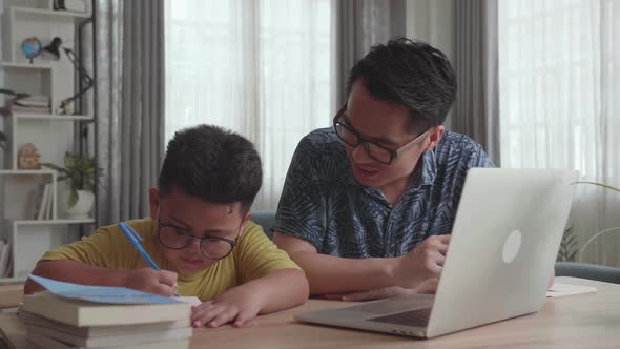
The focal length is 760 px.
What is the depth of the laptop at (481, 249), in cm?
107.3
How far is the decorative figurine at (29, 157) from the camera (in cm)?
432.4
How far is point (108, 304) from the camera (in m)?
0.804
